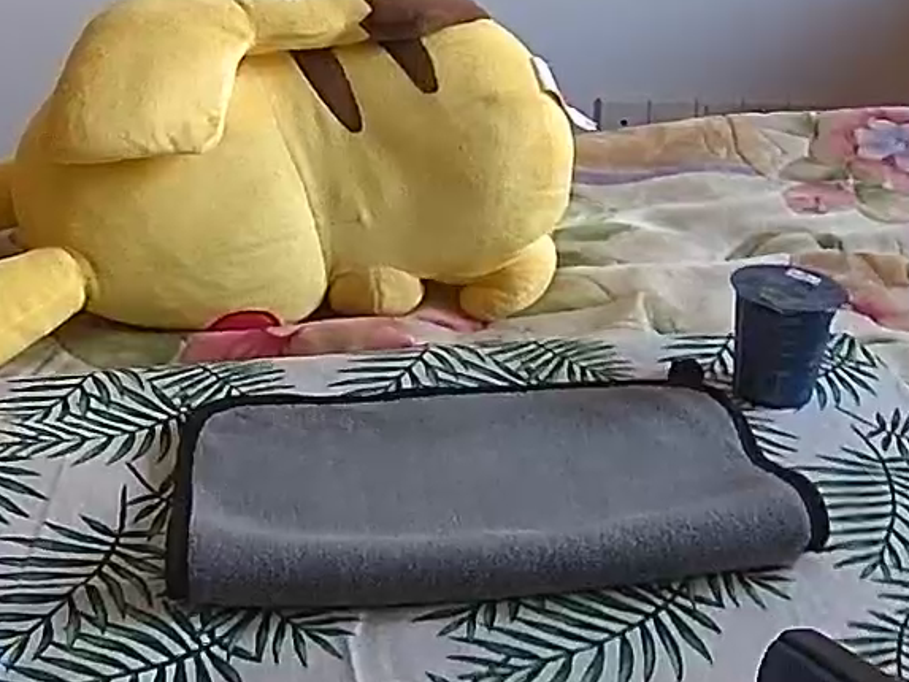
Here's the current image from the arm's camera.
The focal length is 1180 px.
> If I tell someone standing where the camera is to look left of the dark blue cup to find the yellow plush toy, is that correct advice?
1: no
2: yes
2
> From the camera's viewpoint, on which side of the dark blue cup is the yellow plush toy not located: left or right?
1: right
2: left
1
